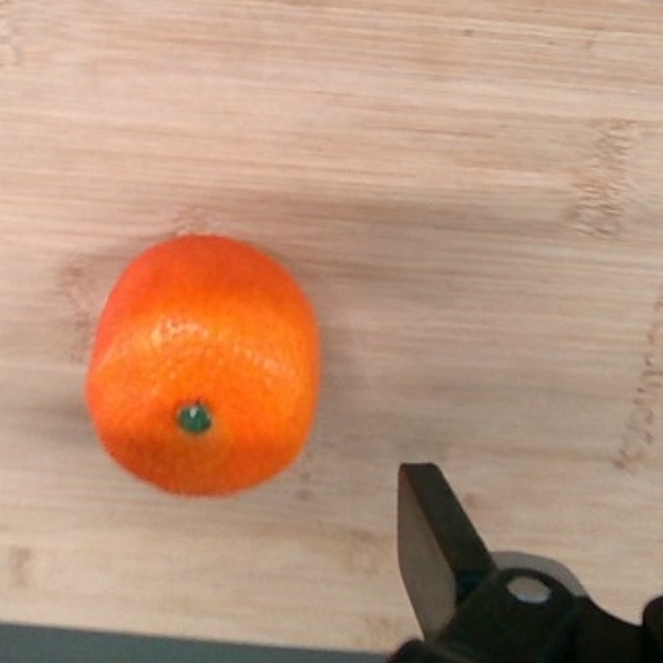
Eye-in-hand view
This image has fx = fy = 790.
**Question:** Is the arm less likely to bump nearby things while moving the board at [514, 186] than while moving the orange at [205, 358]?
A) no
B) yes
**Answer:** A

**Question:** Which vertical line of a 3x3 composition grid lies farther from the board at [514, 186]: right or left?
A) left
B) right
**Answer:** A

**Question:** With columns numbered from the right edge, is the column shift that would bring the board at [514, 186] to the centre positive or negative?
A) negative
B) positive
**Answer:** B

